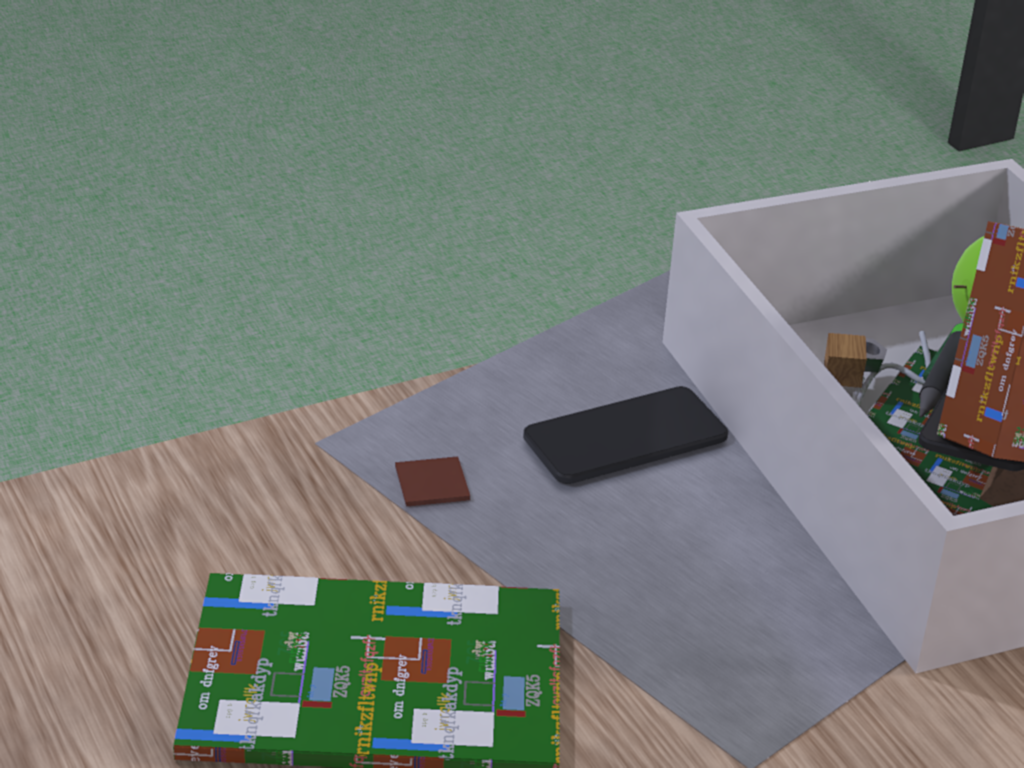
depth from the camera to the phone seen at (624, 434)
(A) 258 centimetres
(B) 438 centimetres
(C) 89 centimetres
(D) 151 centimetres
(D) 151 centimetres

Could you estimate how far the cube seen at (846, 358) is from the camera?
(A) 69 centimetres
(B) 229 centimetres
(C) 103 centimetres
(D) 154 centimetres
(D) 154 centimetres

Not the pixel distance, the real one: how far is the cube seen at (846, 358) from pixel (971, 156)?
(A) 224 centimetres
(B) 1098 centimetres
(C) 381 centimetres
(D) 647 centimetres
(A) 224 centimetres

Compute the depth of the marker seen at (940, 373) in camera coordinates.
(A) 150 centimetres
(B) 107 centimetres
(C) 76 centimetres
(A) 150 centimetres

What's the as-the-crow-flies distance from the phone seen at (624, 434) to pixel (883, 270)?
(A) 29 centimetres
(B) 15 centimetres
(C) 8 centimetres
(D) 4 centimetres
(A) 29 centimetres

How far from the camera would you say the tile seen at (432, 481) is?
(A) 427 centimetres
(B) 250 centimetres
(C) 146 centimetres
(C) 146 centimetres

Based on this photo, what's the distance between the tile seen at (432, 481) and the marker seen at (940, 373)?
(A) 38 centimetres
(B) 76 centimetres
(A) 38 centimetres

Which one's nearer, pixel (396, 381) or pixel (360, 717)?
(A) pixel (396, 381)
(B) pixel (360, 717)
(B) pixel (360, 717)

